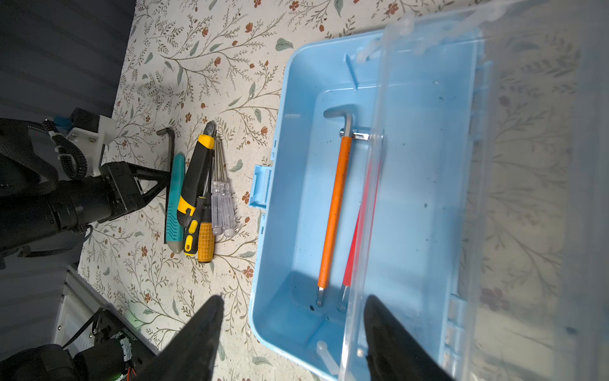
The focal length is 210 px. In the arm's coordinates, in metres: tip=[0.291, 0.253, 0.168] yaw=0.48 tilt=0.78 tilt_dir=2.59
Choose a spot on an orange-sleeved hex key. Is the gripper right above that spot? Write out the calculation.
Orange-sleeved hex key: pixel (335, 204)
Going straight down, the gripper lands at: (355, 260)
Gap right in the image ≈ -0.016 m
Gap up in the image ≈ 0.056 m
Image right, in the arm's axes = (cos(yaw), sin(yaw)) = (cos(0.48), sin(0.48)) = (0.887, 0.462)
Image up, in the arm's axes = (-sin(yaw), cos(yaw)) = (-0.462, 0.887)
Move = gap right · image right + gap up · image up = -0.016 · (0.887, 0.462) + 0.056 · (-0.462, 0.887) = (-0.040, 0.042) m
Target = tip + move = (0.291, 0.253) + (-0.040, 0.042) = (0.251, 0.295) m
Length of the move = √((-0.040)² + 0.042²) = 0.058 m
Lined up (within 0.02 m)? 0.058 ≥ 0.02, so no
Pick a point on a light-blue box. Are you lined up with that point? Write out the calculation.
Light-blue box: pixel (283, 197)
Going straight down, the gripper lands at: (355, 260)
Gap right in the image ≈ -0.063 m
Gap up in the image ≈ 0.062 m
Image right, in the arm's axes = (cos(yaw), sin(yaw)) = (cos(0.48), sin(0.48)) = (0.887, 0.462)
Image up, in the arm's axes = (-sin(yaw), cos(yaw)) = (-0.462, 0.887)
Move = gap right · image right + gap up · image up = -0.063 · (0.887, 0.462) + 0.062 · (-0.462, 0.887) = (-0.085, 0.026) m
Target = tip + move = (0.291, 0.253) + (-0.085, 0.026) = (0.206, 0.279) m
Length of the move = √((-0.085)² + 0.026²) = 0.089 m
Lined up (within 0.02 m)? 0.089 ≥ 0.02, so no
